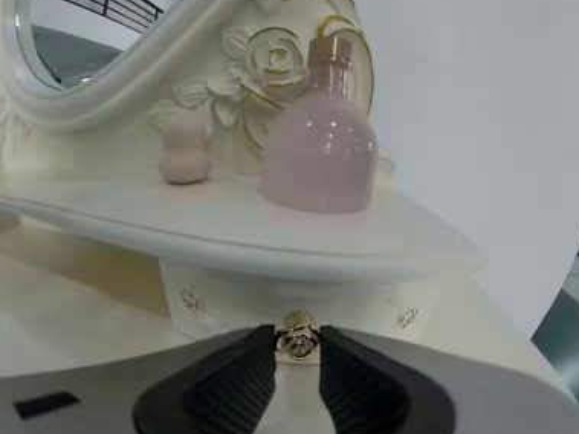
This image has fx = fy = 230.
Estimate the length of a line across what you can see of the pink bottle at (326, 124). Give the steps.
Actual size ≈ 6.3 cm
Endpoints: (276, 118), (372, 130)
Apparent size = sqrt((372 - 276)^2 + (130 - 118)^2) = 97 px
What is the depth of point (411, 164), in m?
0.222
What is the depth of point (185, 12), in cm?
15.3
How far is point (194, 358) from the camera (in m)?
0.074
